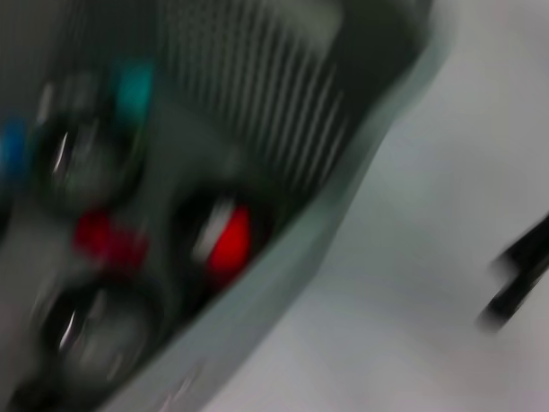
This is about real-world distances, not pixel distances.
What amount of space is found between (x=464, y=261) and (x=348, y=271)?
0.084 meters

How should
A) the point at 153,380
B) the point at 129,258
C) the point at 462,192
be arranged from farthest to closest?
the point at 462,192 → the point at 129,258 → the point at 153,380

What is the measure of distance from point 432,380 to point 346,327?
6.2 cm

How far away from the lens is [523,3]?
515 millimetres

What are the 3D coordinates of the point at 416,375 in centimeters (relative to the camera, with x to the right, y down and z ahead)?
(9.0, 10.8, 35.0)

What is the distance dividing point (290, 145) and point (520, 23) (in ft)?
0.916

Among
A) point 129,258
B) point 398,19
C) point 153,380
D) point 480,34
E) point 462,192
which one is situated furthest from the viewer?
point 480,34

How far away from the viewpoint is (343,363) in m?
0.348

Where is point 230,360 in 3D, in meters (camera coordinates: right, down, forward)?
(-0.025, 0.088, 0.311)

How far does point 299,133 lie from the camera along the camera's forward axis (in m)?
0.357

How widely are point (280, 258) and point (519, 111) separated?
33.3cm

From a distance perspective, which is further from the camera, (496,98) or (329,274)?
(496,98)

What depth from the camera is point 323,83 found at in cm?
31.7

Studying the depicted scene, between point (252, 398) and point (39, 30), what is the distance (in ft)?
0.897

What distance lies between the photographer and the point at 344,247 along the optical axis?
1.263 ft

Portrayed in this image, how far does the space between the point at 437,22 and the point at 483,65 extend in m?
0.283

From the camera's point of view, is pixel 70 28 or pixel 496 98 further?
pixel 496 98

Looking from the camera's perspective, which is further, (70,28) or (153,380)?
(70,28)

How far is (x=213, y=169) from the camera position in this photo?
15.52 inches

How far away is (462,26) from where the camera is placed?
19.43 inches

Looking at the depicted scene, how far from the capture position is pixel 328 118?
32.8cm

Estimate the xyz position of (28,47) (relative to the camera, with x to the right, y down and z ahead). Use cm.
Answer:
(-16.3, -10.5, 36.6)

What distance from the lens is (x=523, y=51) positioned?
487 mm
